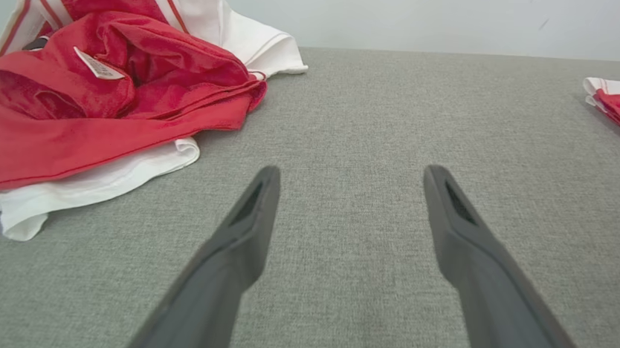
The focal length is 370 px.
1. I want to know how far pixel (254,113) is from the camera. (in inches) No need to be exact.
11
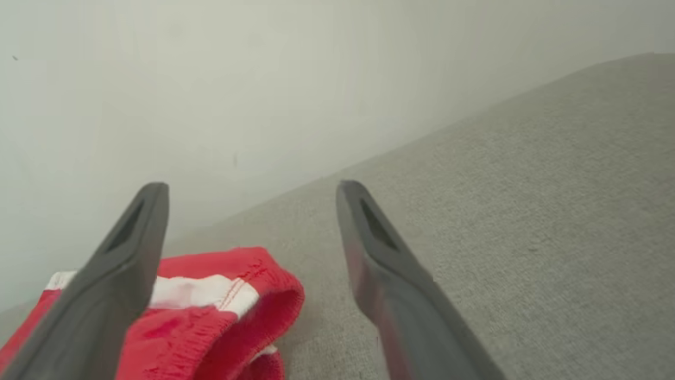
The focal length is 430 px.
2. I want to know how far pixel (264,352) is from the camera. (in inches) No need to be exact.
9
